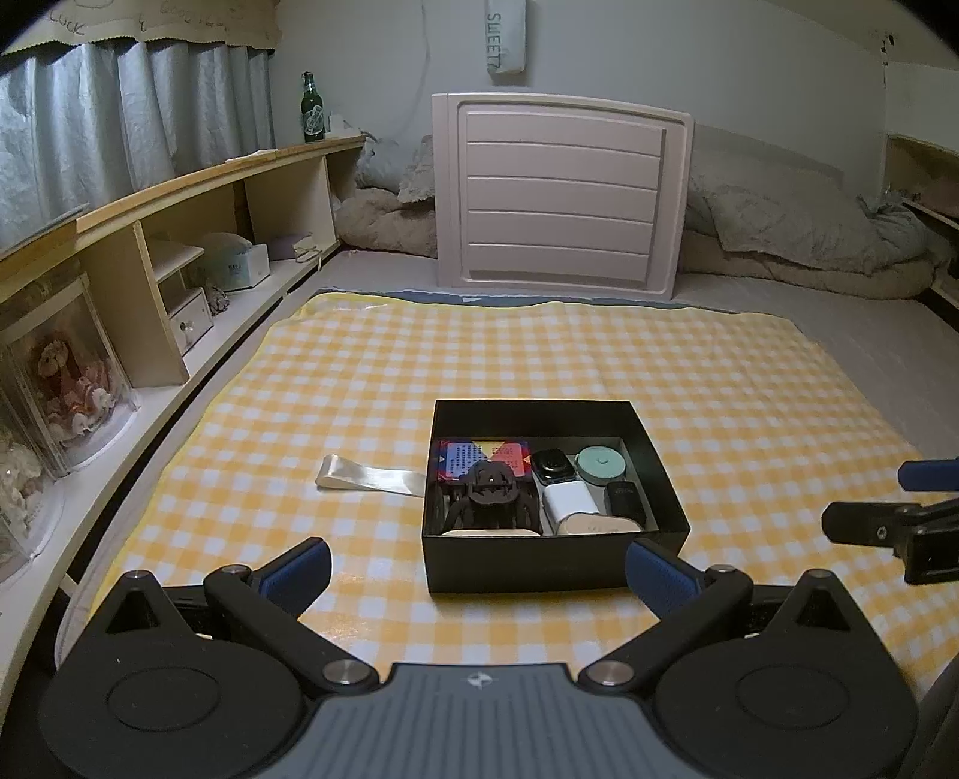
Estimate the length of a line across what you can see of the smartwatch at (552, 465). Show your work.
True size ~ 4.0 cm
Opposite edges: (532, 470), (570, 462)
Apparent size = sqrt((570 - 532)**2 + (470 - 462)**2) = 39 px
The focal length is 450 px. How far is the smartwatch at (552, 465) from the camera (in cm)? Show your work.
Distance = focal length * true size / apparent size = 450 * 4.0 / 39 = 46.2 cm
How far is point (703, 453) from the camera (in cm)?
46.7
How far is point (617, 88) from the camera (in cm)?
103.3
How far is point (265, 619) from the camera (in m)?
0.072
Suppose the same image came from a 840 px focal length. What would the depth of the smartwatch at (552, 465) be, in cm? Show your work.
Distance = focal length * true size / apparent size = 840 * 4.0 / 39 = 86.2 cm
